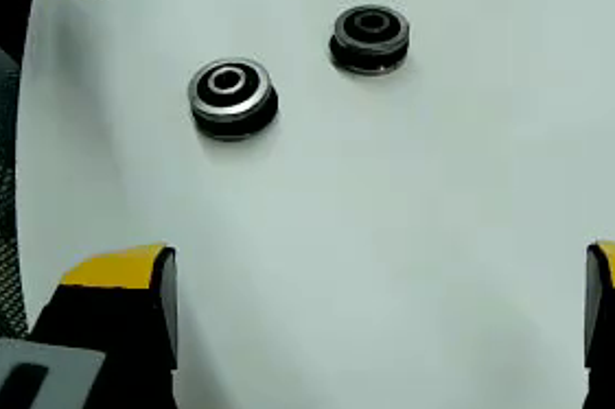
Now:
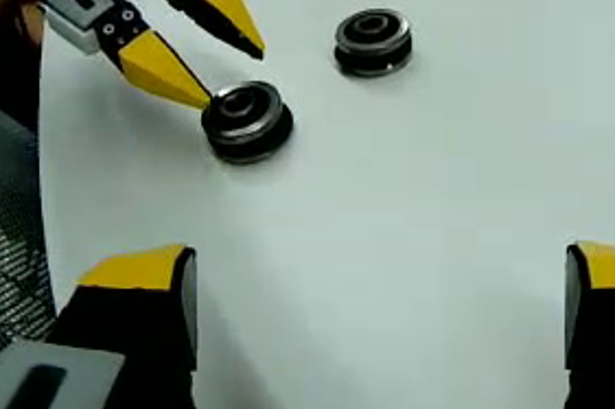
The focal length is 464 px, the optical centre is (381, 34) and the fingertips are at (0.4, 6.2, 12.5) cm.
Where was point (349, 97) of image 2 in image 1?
[339, 91]
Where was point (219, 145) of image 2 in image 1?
[203, 119]
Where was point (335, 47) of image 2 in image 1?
[332, 37]
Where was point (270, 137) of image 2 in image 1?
[254, 119]
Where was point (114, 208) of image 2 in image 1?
[90, 164]
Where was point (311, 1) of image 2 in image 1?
out of view
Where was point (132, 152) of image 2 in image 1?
[112, 106]
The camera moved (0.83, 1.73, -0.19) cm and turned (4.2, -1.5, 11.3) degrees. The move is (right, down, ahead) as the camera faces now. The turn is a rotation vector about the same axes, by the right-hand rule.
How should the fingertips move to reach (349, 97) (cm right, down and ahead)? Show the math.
In image 1: (339, 91)
Lens distortion: small
Without the rotation = (339, 91) rotated by (-4.2, 1.5, -11.3) degrees = (366, 132)
Parallax in y = 132 - 97 = 35 px
Pixels from centre = 132 - 34 = 98 px
Depth = (focal length × move down - pixels from centre × move ahead) / parallax = (464 × 1.73 - 98 × (-0.19)) / 35 = (802.72 - (-18.62)) / 35 = 821.34 / 35 = 23.5 cm
Right of the camera = (x - centre x) × depth / focal length = (349 - 381) × 23.5 / 464 = -1.6 cm
Down from the camera = (y - centre y) × depth / focal length = (97 - 34) × 23.5 / 464 = 3.2 cm
Offset = (right, down, depth) - fingertips = (-1.6, 3.2, 23.5) - (0.4, 6.2, 12.5) = (-2.0, -3.0, 11.0) cm
Between the fingers? no
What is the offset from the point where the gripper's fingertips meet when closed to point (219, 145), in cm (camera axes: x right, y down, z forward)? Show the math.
In image 1: (203, 119)
Lens distortion: large, but it has little effect on this depth
Without the rotation = (203, 119) rotated by (-4.2, 1.5, -11.3) degrees = (237, 186)
Parallax in y = 186 - 145 = 41 px
Pixels from centre = 186 - 34 = 152 px
Depth = (focal length × move down - pixels from centre × move ahead) / parallax = (464 × 1.73 - 152 × (-0.19)) / 41 = (802.72 - (-28.88)) / 41 = 831.6 / 41 = 20.3 cm
Right of the camera ≈ -7.5 cm
Down from the camera ≈ 5.2 cm
Offset = (right, down, depth) - fingertips = (-7.5, 5.2, 20.3) - (0.4, 6.2, 12.5) = (-7.9, -1.0, 7.8) cm
Between the fingers? no
